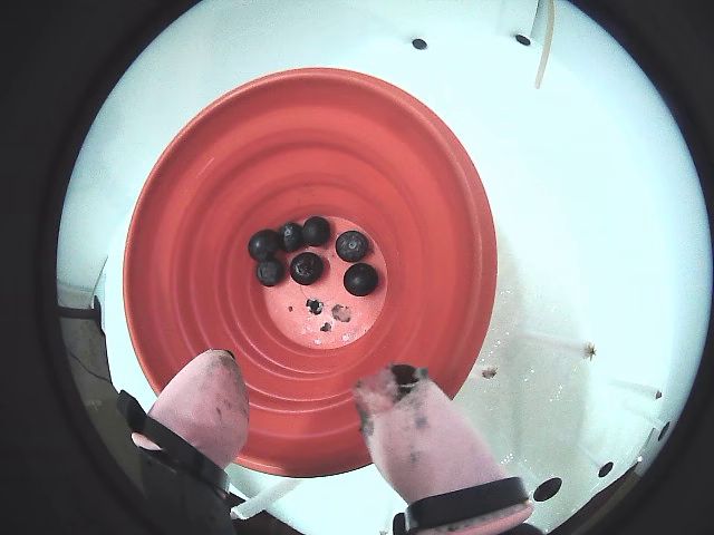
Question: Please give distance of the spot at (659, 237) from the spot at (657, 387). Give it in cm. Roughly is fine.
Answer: Just about 6 cm.

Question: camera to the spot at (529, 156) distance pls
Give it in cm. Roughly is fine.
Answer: Its depth is about 18 cm.

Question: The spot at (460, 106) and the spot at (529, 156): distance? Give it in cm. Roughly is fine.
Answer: About 4 cm.

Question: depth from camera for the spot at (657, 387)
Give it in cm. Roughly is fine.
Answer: Estimated at 16 cm.

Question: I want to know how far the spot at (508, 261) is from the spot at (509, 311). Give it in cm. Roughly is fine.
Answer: 2 cm or so.

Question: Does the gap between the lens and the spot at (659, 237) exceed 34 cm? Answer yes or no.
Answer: no

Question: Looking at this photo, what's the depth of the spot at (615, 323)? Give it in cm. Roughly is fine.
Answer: Roughly 17 cm.

